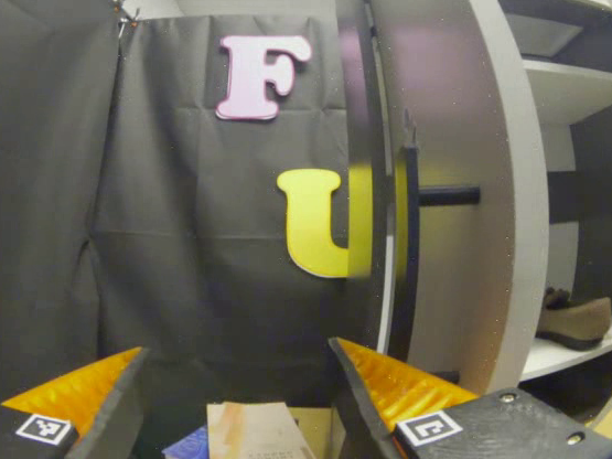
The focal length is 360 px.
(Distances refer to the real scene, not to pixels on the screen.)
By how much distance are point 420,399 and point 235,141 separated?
0.95 m

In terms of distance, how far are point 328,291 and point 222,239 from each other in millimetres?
331

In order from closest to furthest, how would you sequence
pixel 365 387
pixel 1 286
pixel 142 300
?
pixel 365 387 → pixel 1 286 → pixel 142 300

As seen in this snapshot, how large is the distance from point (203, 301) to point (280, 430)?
45.3cm

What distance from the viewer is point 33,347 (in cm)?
63.3

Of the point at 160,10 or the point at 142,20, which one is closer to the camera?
the point at 142,20

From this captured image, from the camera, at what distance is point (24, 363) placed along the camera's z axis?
1.961ft

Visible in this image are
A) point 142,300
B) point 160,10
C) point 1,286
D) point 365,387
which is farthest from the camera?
point 160,10

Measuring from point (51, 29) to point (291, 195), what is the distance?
2.863 ft

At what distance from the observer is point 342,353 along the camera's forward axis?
15.3cm

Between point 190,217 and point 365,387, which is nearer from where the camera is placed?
point 365,387

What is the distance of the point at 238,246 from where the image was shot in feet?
3.08

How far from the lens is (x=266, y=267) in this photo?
0.94 meters

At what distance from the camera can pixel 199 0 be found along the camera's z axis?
214.0 cm

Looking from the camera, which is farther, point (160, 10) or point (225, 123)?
point (160, 10)

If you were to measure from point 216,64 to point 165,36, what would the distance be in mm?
237

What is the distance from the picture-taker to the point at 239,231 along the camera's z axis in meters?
0.94

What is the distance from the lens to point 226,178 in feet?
3.10

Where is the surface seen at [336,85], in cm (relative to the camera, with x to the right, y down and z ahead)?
(11.0, -49.0, 99.4)

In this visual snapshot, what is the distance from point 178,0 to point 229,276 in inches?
102.35

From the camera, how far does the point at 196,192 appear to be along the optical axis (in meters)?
0.93

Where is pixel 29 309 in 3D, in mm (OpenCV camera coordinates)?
(-634, 256, 635)

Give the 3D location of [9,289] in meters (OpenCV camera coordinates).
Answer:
(-0.646, 0.194, 0.580)
